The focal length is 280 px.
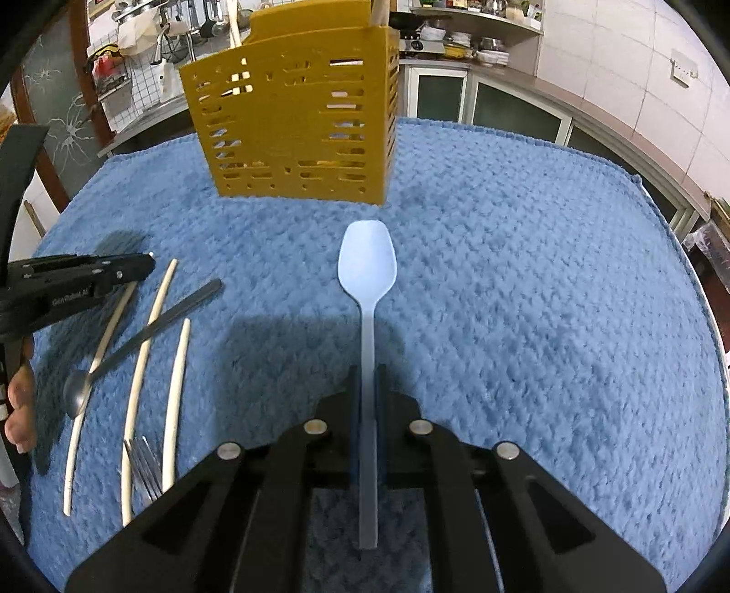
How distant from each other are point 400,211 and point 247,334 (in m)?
0.133

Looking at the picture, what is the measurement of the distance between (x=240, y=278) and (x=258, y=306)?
27 millimetres

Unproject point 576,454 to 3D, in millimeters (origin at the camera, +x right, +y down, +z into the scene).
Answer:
(107, 78, 96)

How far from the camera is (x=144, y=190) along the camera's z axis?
25.3 centimetres

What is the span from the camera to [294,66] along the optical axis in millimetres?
122

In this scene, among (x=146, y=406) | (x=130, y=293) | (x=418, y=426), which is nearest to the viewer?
(x=418, y=426)

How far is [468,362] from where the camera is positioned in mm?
130

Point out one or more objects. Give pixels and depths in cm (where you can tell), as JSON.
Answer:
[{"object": "grey metal spoon", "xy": [137, 338], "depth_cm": 13.3}, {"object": "steel fork", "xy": [146, 465]}, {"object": "pale blue plastic spoon", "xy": [367, 274], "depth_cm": 16.0}, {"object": "blue towel", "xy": [548, 297], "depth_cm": 15.0}]

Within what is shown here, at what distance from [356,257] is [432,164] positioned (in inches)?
5.65

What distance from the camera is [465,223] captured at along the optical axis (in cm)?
18.8

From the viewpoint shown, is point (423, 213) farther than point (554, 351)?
Yes

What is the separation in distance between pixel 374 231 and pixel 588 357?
0.158m

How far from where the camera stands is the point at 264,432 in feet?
0.368

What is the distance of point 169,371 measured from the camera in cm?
12.8

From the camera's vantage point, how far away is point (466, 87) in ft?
3.093

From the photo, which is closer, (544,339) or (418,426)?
(418,426)

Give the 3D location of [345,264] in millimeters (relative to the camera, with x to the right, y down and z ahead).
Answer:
(-12, -21, 164)

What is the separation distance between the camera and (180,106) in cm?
61.6
